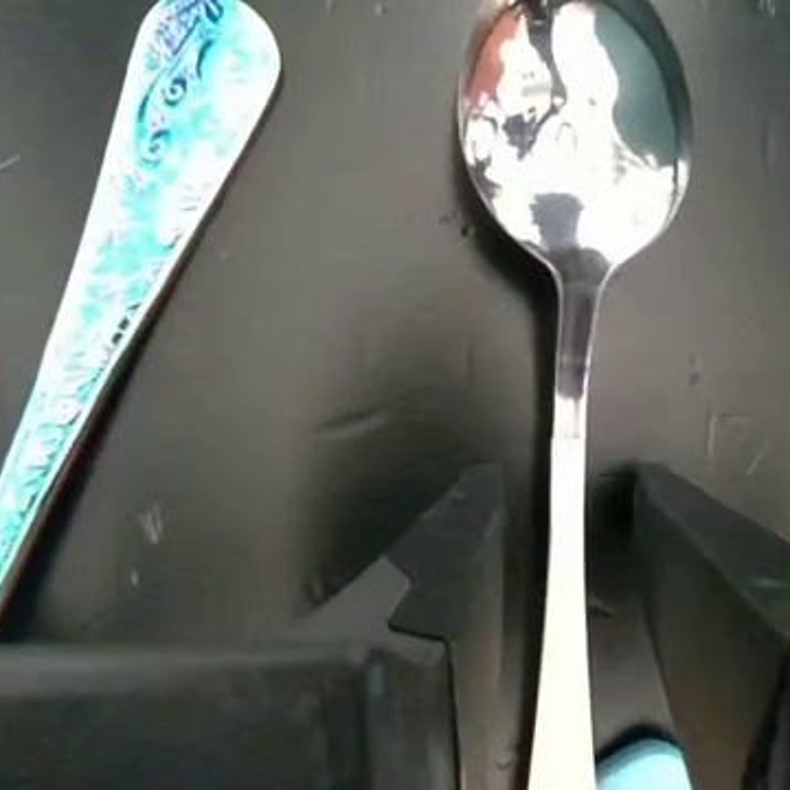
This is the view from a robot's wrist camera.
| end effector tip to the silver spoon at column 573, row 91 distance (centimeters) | 6.3 |
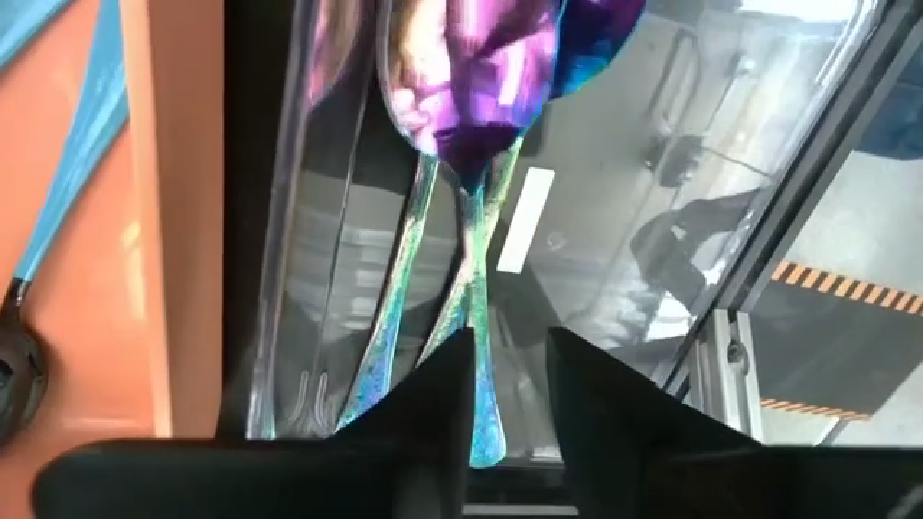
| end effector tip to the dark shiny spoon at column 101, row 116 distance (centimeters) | 11.9 |
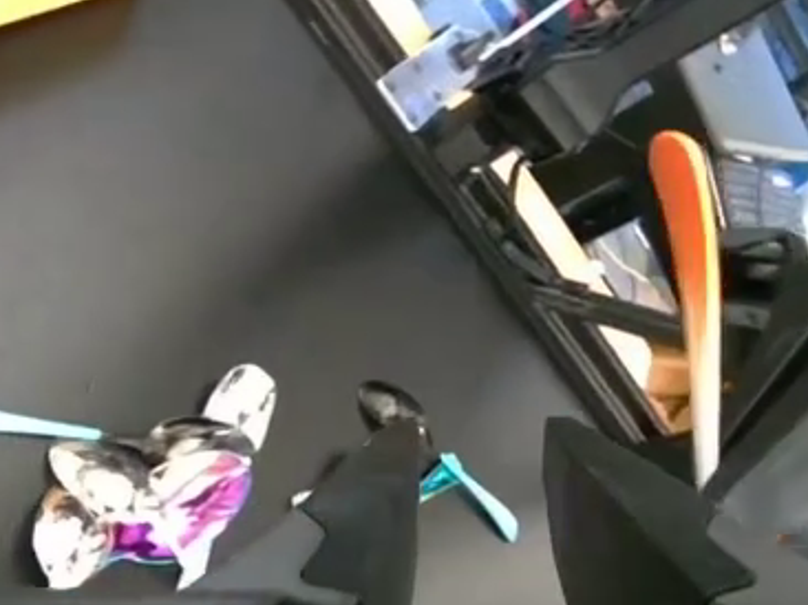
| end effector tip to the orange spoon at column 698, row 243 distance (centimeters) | 7.6 |
